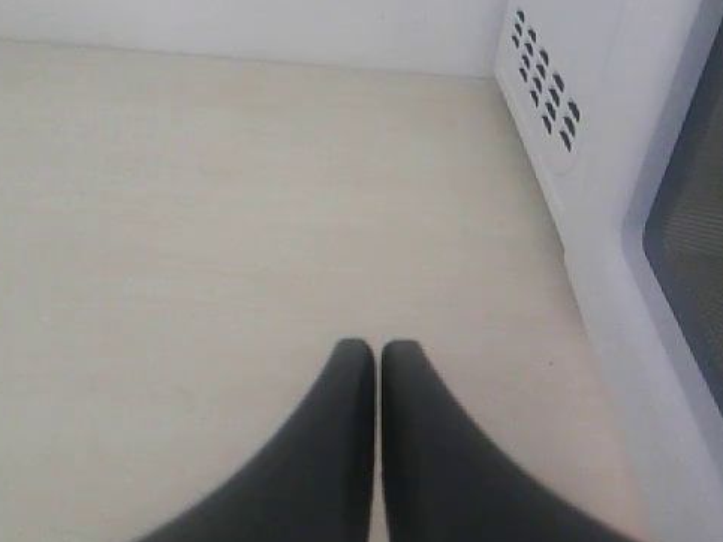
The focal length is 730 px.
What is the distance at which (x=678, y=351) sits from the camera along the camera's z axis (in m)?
0.301

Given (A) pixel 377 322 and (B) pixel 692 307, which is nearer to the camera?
(B) pixel 692 307

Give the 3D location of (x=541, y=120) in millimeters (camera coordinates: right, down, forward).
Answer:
(127, -107, 514)

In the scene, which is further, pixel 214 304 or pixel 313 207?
pixel 313 207

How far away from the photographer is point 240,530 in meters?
0.064

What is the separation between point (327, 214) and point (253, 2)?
259mm

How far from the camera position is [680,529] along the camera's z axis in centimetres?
28.0

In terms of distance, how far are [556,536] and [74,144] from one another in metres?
0.530

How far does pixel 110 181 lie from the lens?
1.621 feet

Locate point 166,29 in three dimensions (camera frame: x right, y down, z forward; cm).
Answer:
(-17.3, -21.5, 65.3)

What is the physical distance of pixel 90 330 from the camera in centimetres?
38.3

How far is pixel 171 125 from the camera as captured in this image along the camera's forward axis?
0.562 meters

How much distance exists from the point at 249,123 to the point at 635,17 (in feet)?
1.032

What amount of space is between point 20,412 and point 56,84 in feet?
1.163

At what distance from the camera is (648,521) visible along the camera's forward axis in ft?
1.020

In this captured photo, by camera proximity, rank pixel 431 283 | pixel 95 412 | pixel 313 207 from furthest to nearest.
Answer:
1. pixel 313 207
2. pixel 431 283
3. pixel 95 412

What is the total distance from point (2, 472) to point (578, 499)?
0.241 meters

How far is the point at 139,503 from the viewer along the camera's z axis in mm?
308

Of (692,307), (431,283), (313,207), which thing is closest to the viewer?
(692,307)

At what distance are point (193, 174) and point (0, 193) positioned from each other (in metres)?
0.119

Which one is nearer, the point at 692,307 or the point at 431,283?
the point at 692,307

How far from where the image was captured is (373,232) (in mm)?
468

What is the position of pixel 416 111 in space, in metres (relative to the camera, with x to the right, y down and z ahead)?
(0.047, -0.135, 0.615)
